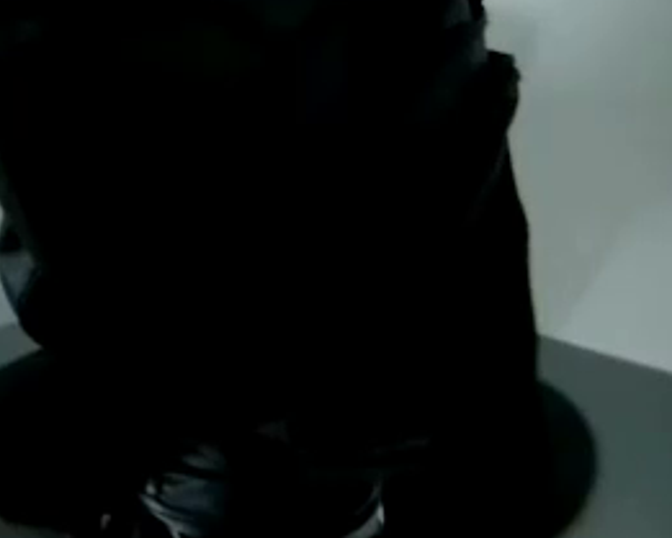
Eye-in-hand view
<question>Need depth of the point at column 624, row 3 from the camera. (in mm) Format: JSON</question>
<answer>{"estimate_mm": 102}</answer>
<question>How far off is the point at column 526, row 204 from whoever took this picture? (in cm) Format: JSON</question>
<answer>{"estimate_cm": 12.4}</answer>
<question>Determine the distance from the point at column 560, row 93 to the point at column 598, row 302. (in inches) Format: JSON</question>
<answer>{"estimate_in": 2.8}</answer>
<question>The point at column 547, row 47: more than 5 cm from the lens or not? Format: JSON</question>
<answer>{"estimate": true}</answer>
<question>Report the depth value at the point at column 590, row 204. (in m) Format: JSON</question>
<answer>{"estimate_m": 0.122}</answer>
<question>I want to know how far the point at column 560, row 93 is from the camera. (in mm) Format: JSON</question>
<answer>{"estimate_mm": 113}</answer>
